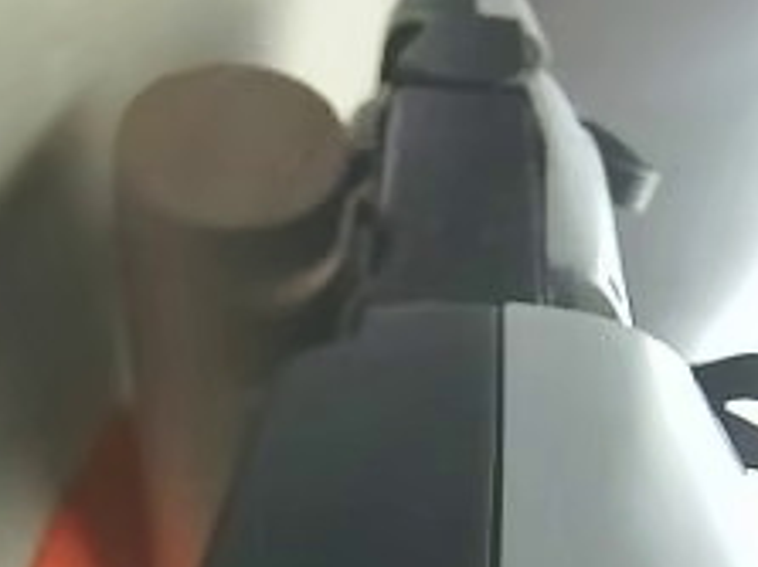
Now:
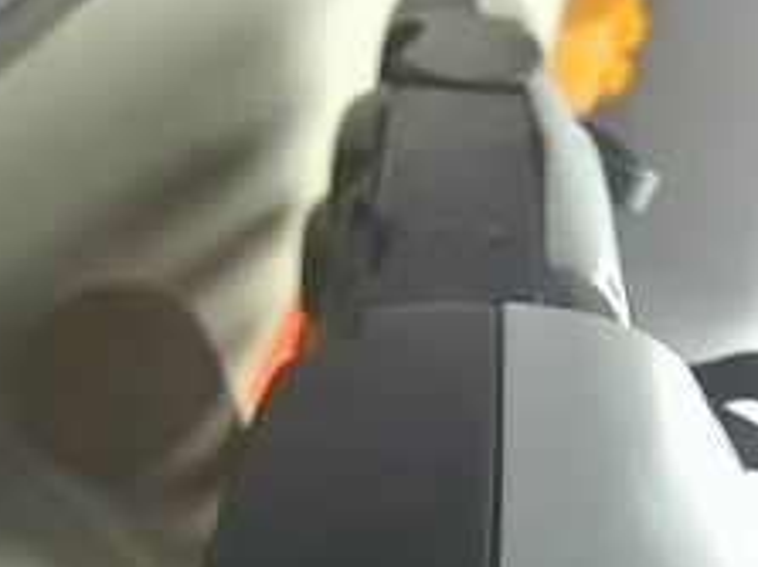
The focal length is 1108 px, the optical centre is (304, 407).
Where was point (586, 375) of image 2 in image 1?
on the gripper
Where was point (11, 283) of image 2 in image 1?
out of view
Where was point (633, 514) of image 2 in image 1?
on the gripper
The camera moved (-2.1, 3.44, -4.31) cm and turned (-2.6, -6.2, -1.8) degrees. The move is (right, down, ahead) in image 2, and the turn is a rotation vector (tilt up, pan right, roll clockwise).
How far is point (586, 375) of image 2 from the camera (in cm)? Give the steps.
Same point in image 1: it moves with the camera, so can't triangulate
Depth ≈ 7.5 cm
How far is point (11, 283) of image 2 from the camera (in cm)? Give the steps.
Same point in image 1: out of view, so can't triangulate
Depth ≈ 13.4 cm
